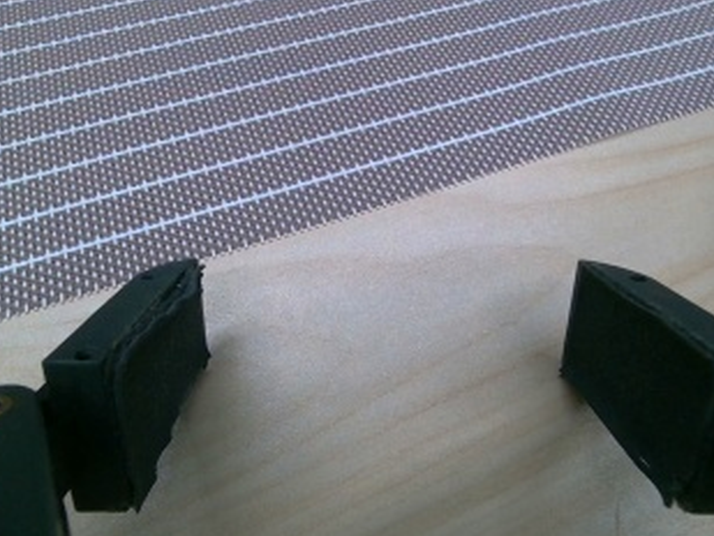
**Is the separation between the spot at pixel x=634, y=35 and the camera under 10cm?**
no

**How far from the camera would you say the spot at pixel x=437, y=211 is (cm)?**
12.4cm

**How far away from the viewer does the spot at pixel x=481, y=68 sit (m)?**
0.148m

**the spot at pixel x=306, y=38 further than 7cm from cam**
yes

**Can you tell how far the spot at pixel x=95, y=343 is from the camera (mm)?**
62mm

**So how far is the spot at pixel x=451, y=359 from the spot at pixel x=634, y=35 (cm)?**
12.3cm

